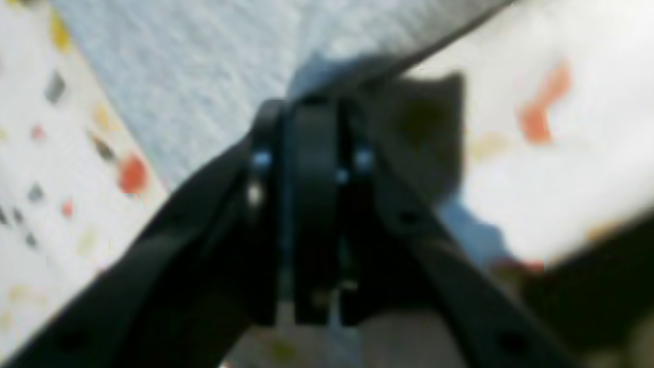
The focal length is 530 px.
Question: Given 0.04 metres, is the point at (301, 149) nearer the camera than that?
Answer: no

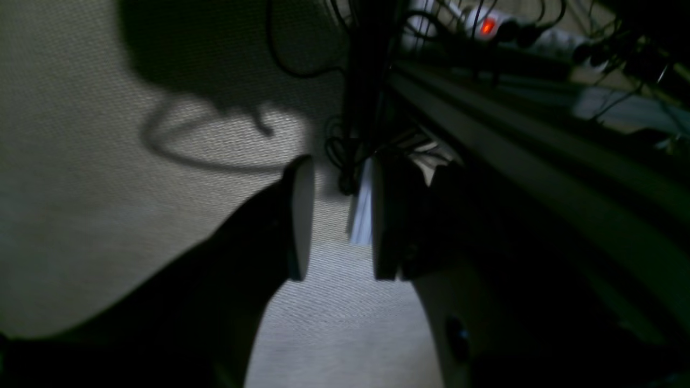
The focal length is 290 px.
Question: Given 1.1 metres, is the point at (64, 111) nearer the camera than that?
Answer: yes

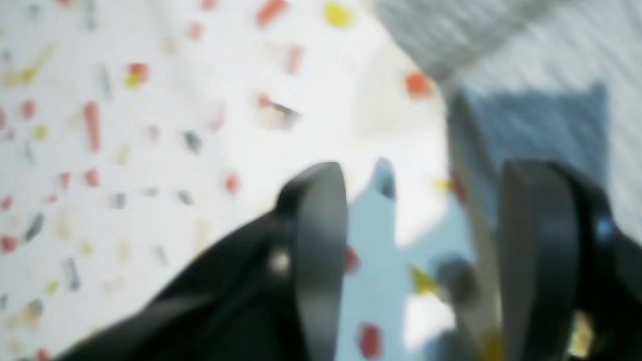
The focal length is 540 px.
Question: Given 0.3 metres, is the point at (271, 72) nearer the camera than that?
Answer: yes

